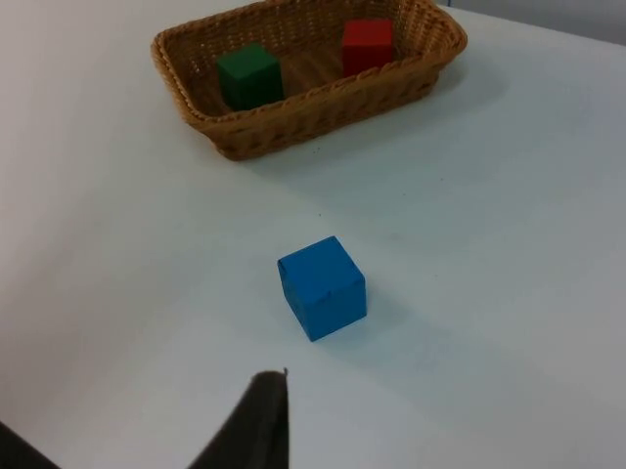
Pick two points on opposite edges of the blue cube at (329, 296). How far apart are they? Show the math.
Real size ≈ 6.7 cm
Opposite edges: (305, 247), (344, 326)
Apparent size = √((344 − 305)² + (326 − 247)²) = 88 px
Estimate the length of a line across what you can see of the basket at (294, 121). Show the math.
Real size ≈ 29.1 cm
Opposite edges: (176, 104), (451, 17)
Apparent size = √((451 − 176)² + (104 − 17)²) = 288 px
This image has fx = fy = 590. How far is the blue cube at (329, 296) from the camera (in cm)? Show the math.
Depth = focal length × real size / apparent size = 590 × 6.7 / 88 = 44.9 cm
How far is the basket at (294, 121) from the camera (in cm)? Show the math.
Depth = focal length × real size / apparent size = 590 × 29.1 / 288 = 59.6 cm
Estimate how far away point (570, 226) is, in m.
0.504
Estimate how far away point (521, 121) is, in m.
0.597
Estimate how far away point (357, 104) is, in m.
0.589
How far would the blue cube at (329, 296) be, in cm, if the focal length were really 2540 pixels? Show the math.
Depth = focal length × real size / apparent size = 2540 × 6.7 / 88 = 193.4 cm
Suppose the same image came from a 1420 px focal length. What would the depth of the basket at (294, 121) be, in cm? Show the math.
Depth = focal length × real size / apparent size = 1420 × 29.1 / 288 = 143.5 cm
